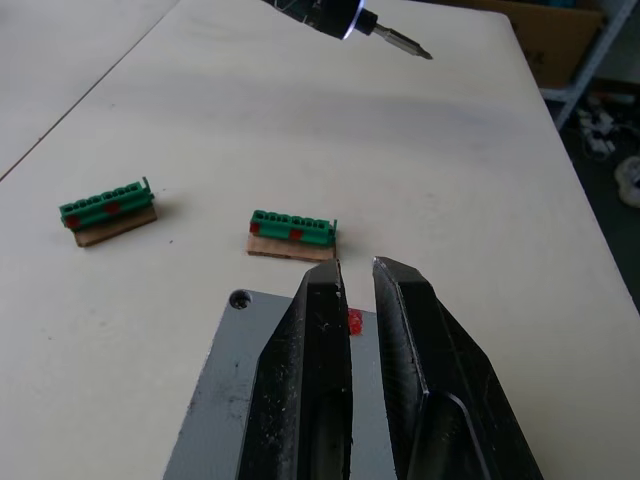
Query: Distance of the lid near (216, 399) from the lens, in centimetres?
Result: It's 12 cm away.
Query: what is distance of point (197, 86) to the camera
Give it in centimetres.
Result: That's 33 cm.
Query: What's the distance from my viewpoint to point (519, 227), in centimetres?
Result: Close to 25 cm.
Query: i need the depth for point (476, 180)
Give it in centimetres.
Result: Point (476, 180) sits about 28 cm away.
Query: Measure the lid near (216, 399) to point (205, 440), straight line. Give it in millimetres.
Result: About 12 mm, straight-line.
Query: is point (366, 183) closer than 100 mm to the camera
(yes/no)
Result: No.
